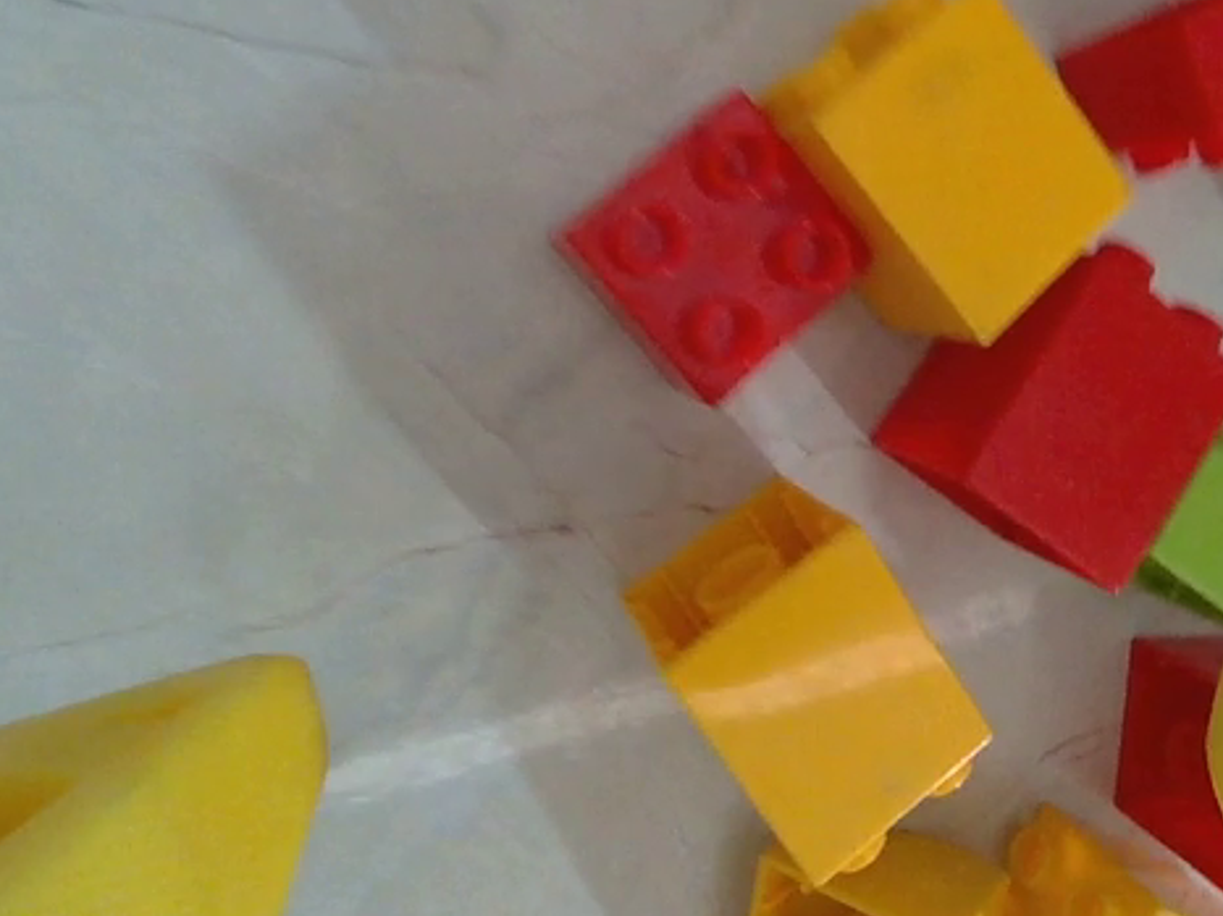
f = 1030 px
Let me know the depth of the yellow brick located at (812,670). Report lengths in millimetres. 133
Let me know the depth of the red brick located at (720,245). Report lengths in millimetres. 138
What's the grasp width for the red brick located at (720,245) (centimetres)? 3.2
